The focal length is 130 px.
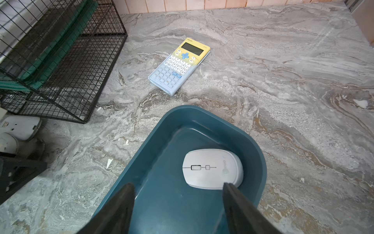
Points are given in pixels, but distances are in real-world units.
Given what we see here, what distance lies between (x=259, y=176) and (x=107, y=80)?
1.284 ft

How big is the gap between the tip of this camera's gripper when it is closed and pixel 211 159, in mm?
133

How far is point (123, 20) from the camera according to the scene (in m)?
0.469

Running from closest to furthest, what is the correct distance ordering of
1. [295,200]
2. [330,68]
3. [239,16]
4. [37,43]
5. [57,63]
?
[295,200], [37,43], [57,63], [330,68], [239,16]

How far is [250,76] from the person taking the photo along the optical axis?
12.14 inches

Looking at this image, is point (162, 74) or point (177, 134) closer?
point (177, 134)

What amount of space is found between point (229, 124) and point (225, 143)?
0.181 ft

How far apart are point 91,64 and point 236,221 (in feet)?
1.573

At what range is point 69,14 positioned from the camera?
28.3 centimetres

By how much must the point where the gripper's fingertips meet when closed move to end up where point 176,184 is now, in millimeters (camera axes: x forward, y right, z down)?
(138, -6, 64)

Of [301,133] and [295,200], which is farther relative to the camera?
[301,133]

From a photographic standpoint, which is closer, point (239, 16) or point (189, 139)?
point (189, 139)

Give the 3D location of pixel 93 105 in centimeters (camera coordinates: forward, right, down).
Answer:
(32.5, -21.3, -2.2)

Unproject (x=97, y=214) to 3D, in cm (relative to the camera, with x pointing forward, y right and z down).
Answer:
(6.7, -4.2, 4.7)

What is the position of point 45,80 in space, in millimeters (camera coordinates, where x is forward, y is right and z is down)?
(251, -258, -62)

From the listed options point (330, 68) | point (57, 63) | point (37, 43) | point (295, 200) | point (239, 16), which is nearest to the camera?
point (295, 200)

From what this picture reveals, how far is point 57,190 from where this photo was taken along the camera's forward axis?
0.843 ft

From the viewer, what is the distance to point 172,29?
41.2 centimetres

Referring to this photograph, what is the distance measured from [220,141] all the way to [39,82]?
357 millimetres

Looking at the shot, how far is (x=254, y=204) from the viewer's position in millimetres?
155

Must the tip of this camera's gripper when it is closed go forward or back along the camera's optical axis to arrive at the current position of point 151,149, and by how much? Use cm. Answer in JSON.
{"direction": "forward", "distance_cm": 12.6}

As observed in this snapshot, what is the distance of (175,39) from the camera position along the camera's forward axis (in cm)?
39.0

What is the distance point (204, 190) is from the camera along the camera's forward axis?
0.735 ft

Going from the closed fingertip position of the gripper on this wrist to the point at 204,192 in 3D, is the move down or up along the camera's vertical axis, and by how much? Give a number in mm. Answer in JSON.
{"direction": "down", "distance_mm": 72}

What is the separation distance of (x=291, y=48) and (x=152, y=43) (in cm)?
37.4

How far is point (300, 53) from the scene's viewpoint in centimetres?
31.8

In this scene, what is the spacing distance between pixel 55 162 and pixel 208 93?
0.364 meters
